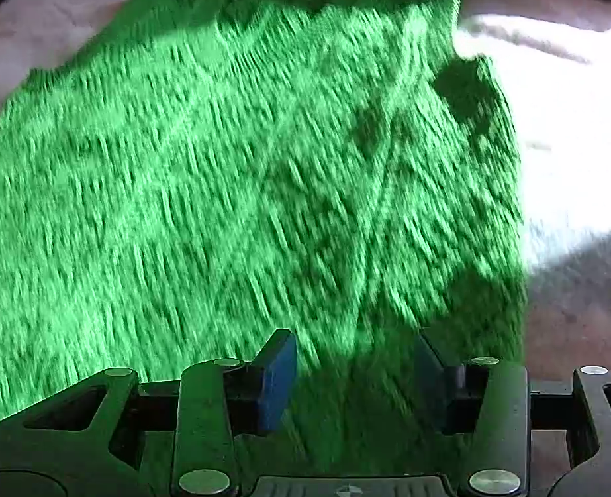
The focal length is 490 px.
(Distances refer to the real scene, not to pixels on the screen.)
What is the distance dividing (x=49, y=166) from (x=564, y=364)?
317 millimetres

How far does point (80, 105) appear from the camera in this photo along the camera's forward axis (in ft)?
1.08

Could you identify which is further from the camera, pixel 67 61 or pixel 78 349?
pixel 67 61

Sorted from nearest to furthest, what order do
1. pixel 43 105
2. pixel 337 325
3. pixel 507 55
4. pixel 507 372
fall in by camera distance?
pixel 507 372
pixel 337 325
pixel 507 55
pixel 43 105

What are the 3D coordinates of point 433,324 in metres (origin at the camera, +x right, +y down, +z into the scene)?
(0.050, 0.031, 0.192)

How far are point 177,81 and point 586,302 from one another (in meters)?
0.29

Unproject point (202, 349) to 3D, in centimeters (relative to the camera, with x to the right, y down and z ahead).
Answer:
(-4.6, 4.5, 21.5)

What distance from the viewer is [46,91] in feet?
1.16

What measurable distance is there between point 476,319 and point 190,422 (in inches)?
5.51

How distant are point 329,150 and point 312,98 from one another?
0.05 meters

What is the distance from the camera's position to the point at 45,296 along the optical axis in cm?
23.7

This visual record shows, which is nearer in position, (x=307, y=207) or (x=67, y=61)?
(x=307, y=207)

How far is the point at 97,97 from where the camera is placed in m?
0.33

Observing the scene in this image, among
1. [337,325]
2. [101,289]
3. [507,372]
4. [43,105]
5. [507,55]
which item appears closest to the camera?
[507,372]

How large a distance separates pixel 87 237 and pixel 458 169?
0.20 meters

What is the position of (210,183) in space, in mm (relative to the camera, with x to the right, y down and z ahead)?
(-53, -35, 272)

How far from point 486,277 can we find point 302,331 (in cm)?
8.1

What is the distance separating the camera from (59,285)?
0.789 feet

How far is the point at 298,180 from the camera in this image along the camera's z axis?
0.26 m

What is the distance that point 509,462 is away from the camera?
0.201 feet

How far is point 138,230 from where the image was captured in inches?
10.20

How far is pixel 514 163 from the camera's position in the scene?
0.23 m

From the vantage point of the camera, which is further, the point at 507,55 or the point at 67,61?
the point at 67,61
